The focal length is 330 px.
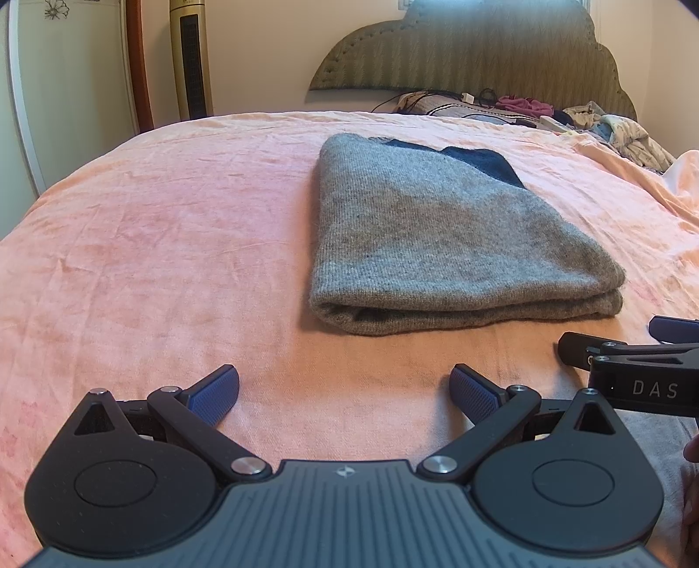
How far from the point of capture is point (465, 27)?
3.217 feet

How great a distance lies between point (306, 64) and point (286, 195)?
1.143 meters

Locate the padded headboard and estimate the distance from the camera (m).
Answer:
[472,48], 1.044 m

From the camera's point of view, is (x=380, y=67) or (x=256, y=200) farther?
(x=380, y=67)

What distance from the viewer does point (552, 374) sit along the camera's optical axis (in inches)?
5.50

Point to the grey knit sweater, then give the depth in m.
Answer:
(441, 236), 0.190 m

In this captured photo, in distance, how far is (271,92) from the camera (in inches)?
44.65

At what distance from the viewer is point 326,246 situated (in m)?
0.179

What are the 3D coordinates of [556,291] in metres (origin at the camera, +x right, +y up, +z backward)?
(0.121, 0.000, -0.158)

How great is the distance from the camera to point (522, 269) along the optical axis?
175 mm

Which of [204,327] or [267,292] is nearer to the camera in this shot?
[204,327]

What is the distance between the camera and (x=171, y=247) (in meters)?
0.219

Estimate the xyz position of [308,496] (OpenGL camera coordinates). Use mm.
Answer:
(-7, -38, -52)

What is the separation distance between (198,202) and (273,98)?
3.727 feet

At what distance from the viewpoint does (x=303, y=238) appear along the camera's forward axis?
0.749 ft

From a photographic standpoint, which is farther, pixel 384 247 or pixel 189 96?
pixel 189 96

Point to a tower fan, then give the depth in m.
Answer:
(190, 57), 0.818 m

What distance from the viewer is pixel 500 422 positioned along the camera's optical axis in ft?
0.241

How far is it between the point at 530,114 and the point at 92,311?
58.33 inches

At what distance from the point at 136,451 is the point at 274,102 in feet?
4.572
